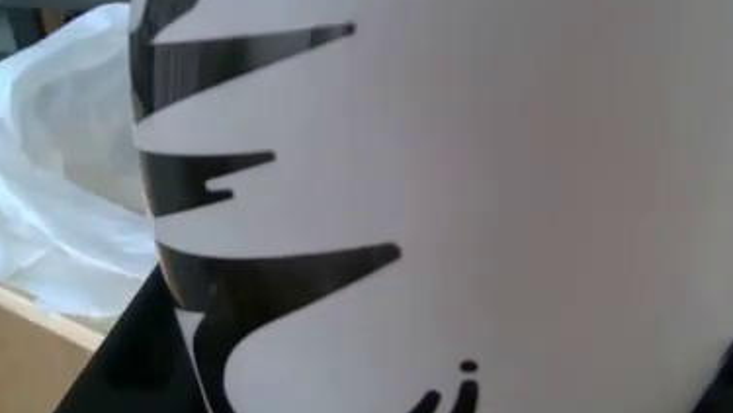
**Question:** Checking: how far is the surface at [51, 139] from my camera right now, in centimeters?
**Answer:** ~49.9 cm

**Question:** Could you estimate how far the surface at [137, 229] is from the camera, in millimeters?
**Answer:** ~458 mm

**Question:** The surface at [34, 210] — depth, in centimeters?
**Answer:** ~43.6 cm

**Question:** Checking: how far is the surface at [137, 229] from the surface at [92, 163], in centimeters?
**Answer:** ~10.9 cm

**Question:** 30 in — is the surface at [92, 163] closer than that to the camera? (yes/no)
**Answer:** yes

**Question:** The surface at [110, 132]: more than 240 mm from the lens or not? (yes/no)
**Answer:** yes

